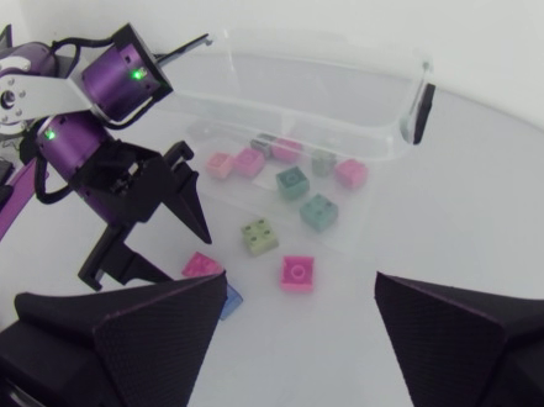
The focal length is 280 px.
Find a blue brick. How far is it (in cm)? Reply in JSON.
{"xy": [320, 210], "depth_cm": 30.8}
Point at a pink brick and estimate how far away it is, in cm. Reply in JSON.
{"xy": [297, 264], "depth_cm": 27.9}
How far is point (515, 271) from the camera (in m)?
0.262
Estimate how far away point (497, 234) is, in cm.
29.6
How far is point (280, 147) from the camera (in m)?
0.387
